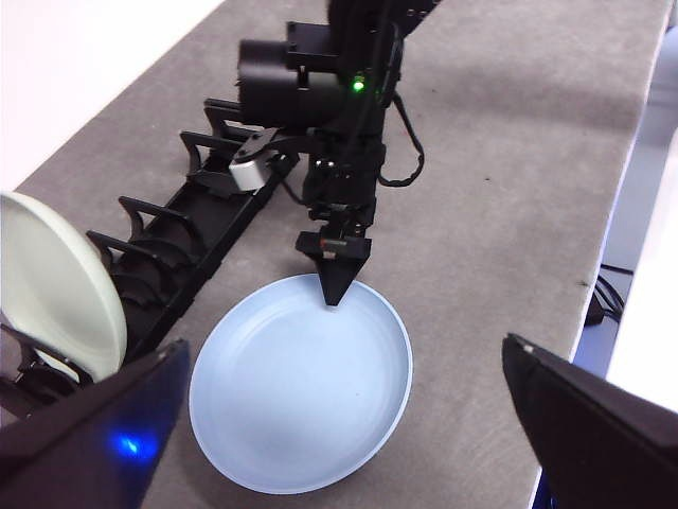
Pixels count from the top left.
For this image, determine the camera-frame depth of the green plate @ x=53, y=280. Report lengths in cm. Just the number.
46.3
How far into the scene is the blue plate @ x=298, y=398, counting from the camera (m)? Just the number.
0.432
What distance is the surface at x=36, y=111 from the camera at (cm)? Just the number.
72.8
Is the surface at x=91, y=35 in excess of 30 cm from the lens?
Yep
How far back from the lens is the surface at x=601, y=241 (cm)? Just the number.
46.5
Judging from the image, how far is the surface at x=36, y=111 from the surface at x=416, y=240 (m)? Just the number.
0.618
